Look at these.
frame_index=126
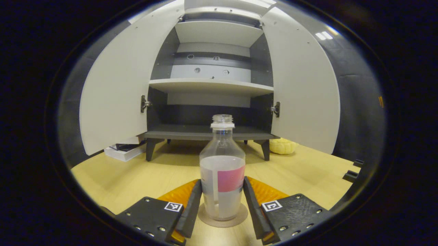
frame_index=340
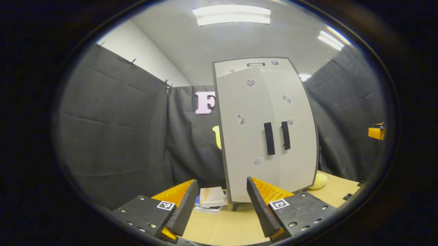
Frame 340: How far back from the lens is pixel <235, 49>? about 188cm
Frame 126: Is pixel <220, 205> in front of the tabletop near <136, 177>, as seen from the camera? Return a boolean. true
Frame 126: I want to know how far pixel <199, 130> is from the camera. about 42cm
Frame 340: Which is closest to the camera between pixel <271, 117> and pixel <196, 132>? pixel <271, 117>
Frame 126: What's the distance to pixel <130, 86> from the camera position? about 21cm
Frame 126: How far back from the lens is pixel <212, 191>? about 11cm
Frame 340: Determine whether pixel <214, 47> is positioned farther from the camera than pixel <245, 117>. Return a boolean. true
